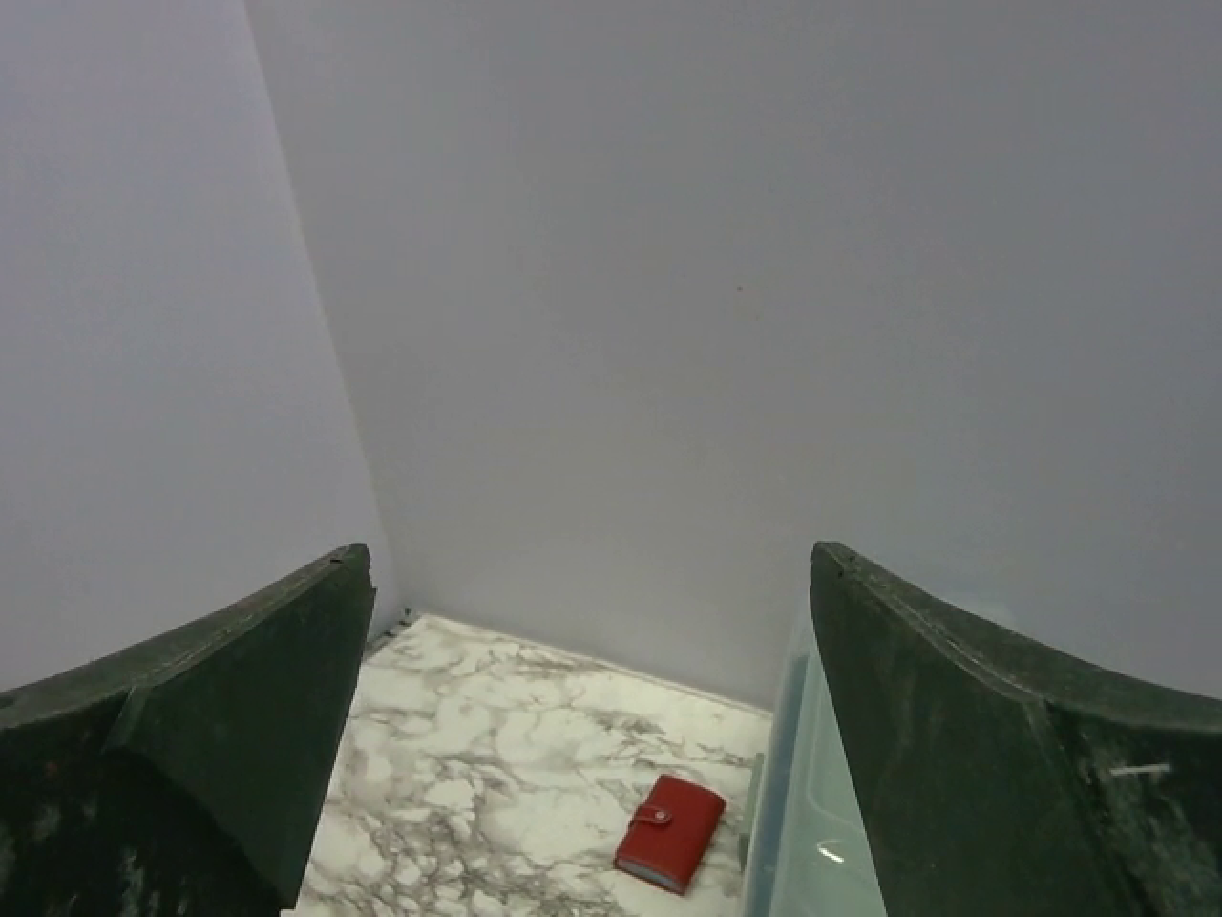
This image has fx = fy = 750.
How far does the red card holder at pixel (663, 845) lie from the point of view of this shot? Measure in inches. The red card holder at pixel (663, 845) lies at roughly 27.8 in from the camera.
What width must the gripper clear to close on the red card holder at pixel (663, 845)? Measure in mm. The true width of the red card holder at pixel (663, 845) is 74 mm.
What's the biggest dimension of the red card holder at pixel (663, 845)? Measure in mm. Physically, the red card holder at pixel (663, 845) is about 107 mm in length.
